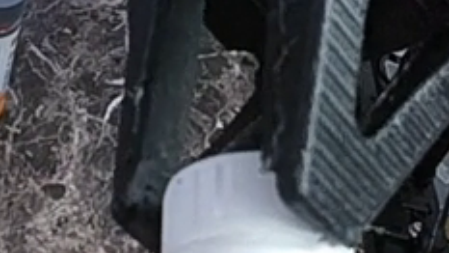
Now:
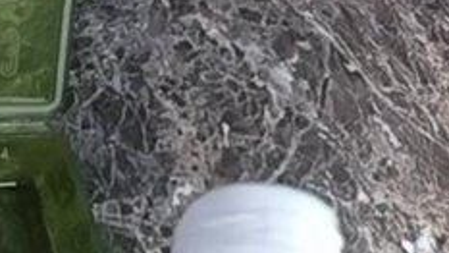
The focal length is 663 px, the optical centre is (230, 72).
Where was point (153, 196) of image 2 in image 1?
out of view
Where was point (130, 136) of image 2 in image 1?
out of view
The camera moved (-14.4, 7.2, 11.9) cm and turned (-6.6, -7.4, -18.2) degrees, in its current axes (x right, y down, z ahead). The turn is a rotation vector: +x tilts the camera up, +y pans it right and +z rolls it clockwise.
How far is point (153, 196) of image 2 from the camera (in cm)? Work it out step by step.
Same point in image 1: out of view, so can't triangulate
Depth ≈ 18.4 cm
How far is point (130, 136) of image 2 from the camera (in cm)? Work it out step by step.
Same point in image 1: out of view, so can't triangulate
Depth ≈ 19.1 cm
